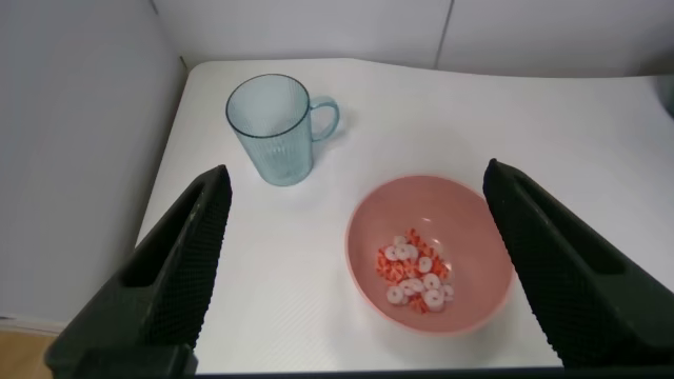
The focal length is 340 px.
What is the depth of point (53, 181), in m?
0.306
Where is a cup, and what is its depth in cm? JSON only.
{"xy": [270, 104], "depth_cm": 38.7}
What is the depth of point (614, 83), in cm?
47.7
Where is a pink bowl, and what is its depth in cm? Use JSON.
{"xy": [429, 204], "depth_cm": 35.7}
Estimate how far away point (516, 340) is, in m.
0.326
